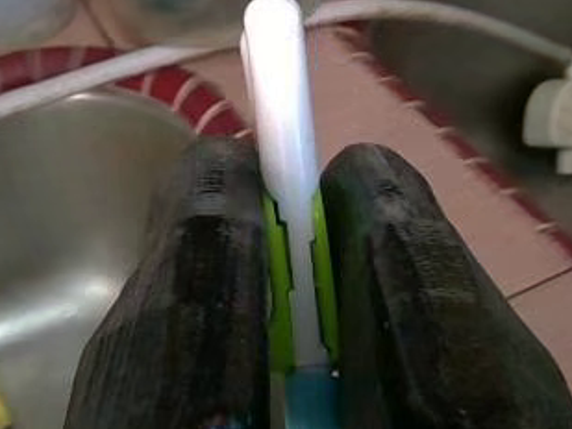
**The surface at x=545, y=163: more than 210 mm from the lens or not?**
yes

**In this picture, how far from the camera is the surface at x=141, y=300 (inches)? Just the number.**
2.7

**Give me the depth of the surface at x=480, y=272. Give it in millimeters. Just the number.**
74

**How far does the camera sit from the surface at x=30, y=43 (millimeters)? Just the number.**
327

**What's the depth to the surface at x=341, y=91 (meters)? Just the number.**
0.318

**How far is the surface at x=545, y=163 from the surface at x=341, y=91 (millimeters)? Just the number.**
247

